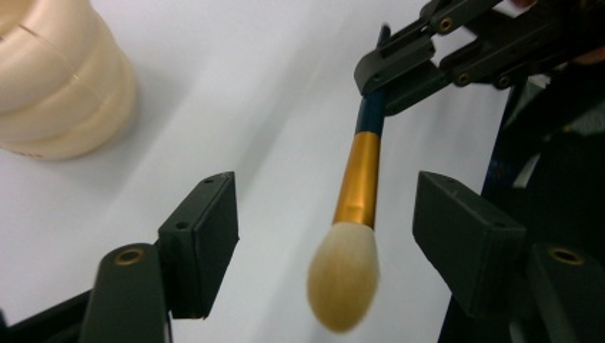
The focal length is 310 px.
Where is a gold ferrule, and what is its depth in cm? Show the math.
Position in the image: (356, 207)
Edge pixels: (344, 176), (377, 180)
Size in pixels = √((377 - 344)² + (180 - 176)²) = 33 px
Real size ≈ 1.5 cm
Depth = focal length × real size / size in pixels = 310 × 1.5 / 33 = 14.1 cm
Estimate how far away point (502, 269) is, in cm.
7.0
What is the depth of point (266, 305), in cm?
21.2
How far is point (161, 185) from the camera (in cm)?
22.9
